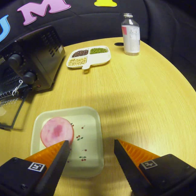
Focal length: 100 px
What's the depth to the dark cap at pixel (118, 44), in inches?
16.5 in
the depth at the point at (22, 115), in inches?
9.5 in
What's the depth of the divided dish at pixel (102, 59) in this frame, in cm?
31.2 cm
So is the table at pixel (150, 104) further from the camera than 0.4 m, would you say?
no
